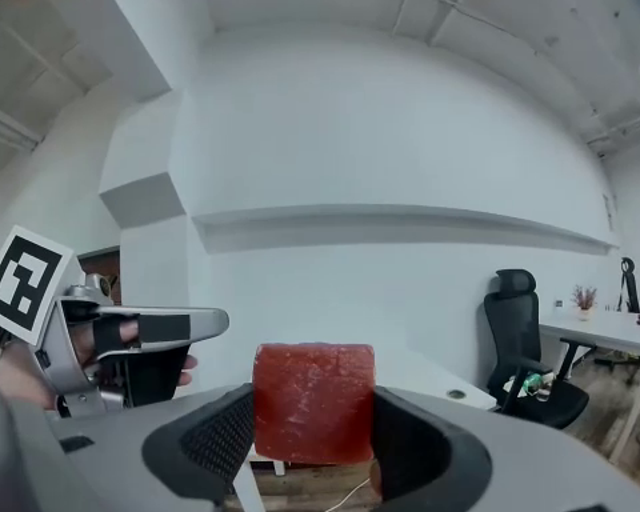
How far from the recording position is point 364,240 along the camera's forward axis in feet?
3.368

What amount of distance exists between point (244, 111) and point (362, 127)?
0.593 metres

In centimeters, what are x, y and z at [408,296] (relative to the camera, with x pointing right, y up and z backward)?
(47.4, -20.8, -100.7)

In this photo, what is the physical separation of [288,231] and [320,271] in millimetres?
254

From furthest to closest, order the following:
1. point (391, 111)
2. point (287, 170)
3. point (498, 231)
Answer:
point (498, 231) → point (391, 111) → point (287, 170)

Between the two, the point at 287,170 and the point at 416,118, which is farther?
the point at 416,118

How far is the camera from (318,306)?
96.2 centimetres

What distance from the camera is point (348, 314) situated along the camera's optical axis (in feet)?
3.178

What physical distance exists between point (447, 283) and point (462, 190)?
0.522m

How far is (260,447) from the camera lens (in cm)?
7.1

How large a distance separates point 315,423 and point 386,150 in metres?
1.107

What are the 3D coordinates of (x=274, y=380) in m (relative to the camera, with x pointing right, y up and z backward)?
(-0.022, -0.058, -0.083)

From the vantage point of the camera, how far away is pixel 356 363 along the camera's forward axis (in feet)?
0.279

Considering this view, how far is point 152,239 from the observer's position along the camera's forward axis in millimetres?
759

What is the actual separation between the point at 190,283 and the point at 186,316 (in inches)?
30.27

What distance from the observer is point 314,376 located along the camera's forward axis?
3.20 inches

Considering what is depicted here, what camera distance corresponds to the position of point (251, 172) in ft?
2.836

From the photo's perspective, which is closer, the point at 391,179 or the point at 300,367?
the point at 300,367

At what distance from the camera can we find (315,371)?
0.082 m

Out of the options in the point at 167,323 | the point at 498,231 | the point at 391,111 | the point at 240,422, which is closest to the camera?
the point at 240,422

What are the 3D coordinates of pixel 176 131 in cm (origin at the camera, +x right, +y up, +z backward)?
(-59.7, 55.0, -70.3)

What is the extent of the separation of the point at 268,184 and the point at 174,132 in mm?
468

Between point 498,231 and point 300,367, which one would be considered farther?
point 498,231
